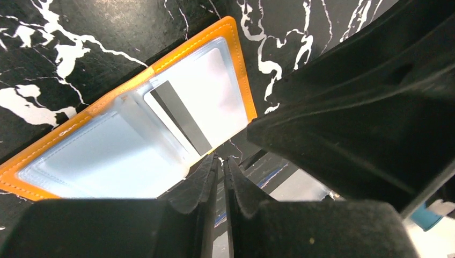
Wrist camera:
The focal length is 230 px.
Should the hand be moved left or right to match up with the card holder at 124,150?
left

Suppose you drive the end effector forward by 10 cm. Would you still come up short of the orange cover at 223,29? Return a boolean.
false

